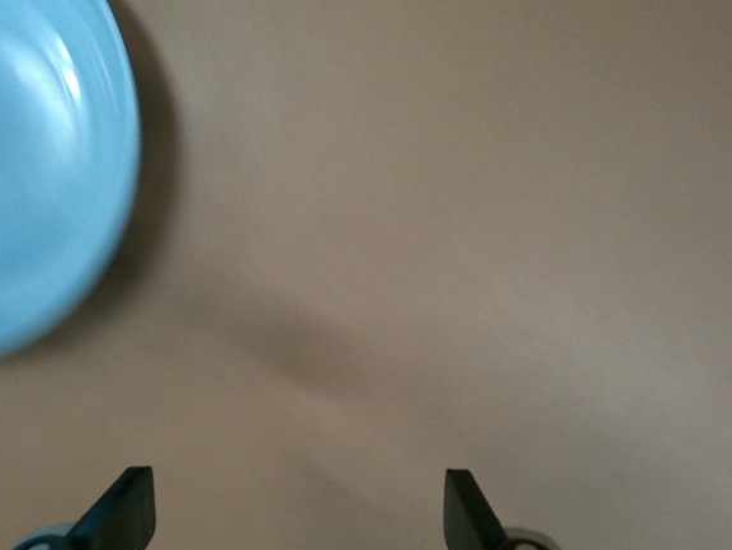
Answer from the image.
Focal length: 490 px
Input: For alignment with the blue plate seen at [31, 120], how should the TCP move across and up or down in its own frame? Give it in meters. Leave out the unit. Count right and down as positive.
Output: [-0.121, -0.141]
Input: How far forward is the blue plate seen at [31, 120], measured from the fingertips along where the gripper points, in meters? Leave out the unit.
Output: 0.063
